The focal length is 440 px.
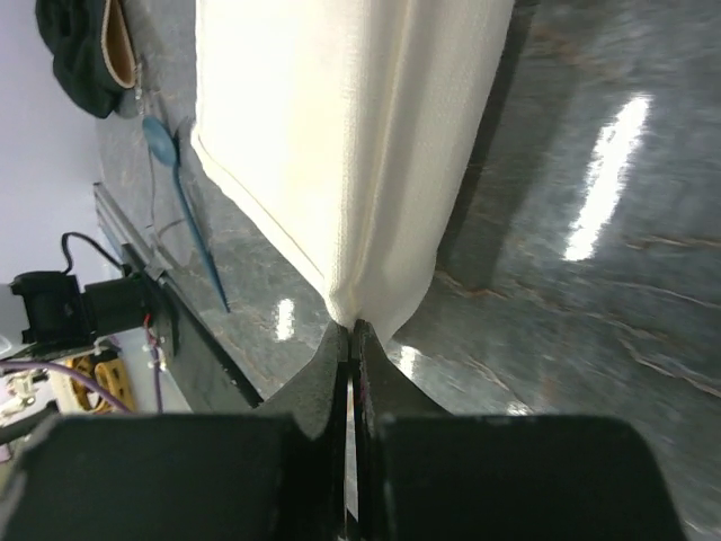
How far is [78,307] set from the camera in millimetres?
467

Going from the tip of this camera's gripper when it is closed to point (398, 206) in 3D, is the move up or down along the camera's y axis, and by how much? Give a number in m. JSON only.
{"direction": "up", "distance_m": 0.040}

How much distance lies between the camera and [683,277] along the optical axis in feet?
0.34

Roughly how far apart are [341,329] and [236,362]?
240 mm

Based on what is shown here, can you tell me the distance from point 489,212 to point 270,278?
0.542 ft

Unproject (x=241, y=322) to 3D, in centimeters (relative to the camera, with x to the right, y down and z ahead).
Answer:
(-8.7, 3.8, 32.7)

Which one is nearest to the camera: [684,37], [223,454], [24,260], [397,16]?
[223,454]

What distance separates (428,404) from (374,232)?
0.206 ft

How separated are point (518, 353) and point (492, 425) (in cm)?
11.7

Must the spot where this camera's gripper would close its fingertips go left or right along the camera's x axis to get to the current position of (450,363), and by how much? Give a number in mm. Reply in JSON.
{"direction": "right", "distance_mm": 37}

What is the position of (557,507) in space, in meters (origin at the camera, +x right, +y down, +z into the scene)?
(0.014, 0.016, 0.030)

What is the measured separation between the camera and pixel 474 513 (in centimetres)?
3.0

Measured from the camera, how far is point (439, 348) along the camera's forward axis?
0.17 m

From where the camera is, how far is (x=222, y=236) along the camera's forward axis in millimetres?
321

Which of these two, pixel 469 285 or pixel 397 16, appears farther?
pixel 469 285

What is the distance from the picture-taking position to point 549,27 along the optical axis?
4.53 inches

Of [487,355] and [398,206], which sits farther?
[487,355]

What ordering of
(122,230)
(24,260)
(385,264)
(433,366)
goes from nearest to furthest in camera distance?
(385,264) → (433,366) → (122,230) → (24,260)

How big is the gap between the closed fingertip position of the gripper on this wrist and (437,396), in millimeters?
52

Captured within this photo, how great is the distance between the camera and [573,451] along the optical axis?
3.3 cm

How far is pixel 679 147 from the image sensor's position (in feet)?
0.32

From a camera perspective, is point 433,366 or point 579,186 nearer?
point 579,186

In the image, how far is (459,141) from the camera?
126 millimetres

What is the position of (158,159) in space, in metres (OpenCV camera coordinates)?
(-0.172, -0.097, 0.378)

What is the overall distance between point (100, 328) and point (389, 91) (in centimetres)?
47.6

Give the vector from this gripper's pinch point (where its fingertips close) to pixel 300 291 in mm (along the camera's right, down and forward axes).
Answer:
(-31, -10, 99)

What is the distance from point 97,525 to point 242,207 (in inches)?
10.31
